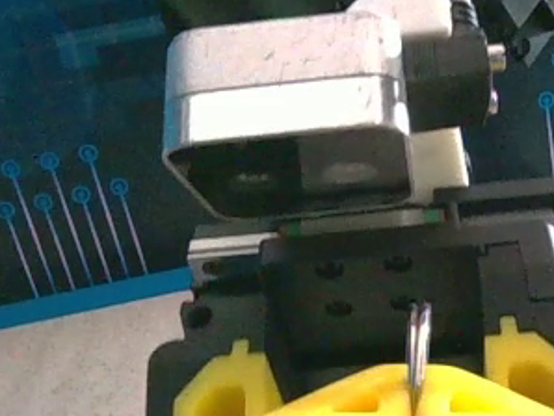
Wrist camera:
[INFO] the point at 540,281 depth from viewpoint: 15.3 centimeters
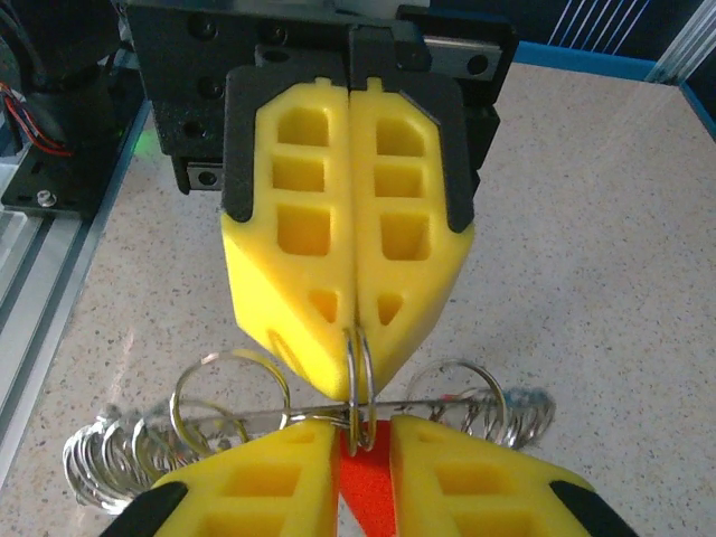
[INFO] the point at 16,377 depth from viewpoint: 28.9 centimeters
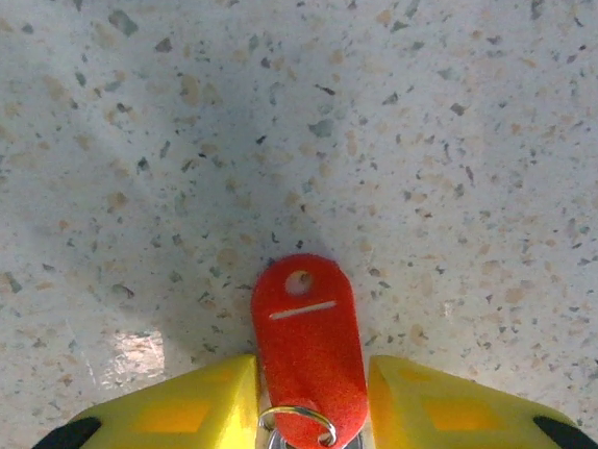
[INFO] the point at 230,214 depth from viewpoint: 8.3 centimeters
